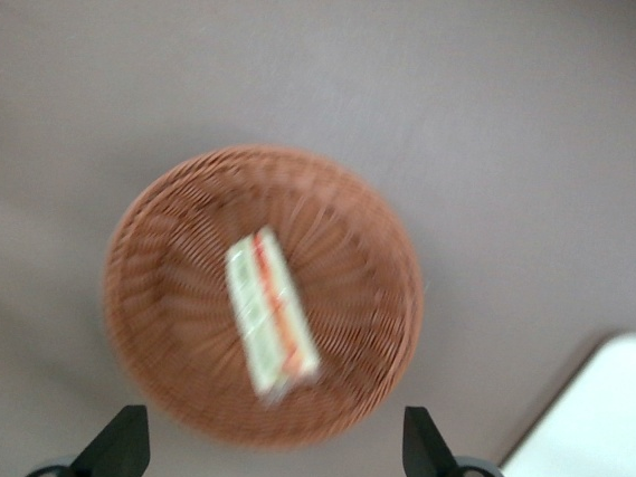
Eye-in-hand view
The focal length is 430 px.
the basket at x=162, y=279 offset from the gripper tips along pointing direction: 277 millimetres
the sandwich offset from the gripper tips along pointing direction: 186 millimetres
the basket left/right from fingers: left: 136 millimetres
